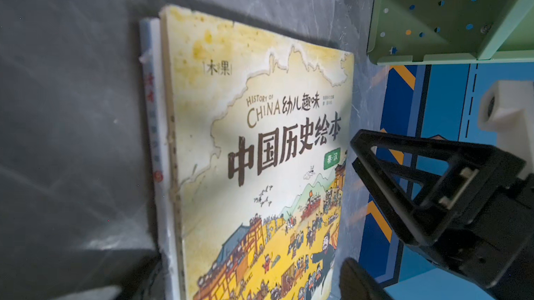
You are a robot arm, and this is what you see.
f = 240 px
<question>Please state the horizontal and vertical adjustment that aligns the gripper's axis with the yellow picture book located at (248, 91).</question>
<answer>Left: 0.3 centimetres / up: 5.4 centimetres.</answer>
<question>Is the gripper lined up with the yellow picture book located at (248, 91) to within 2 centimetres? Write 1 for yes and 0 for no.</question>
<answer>0</answer>
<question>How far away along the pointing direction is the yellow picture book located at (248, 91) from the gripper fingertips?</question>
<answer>5.3 centimetres.</answer>
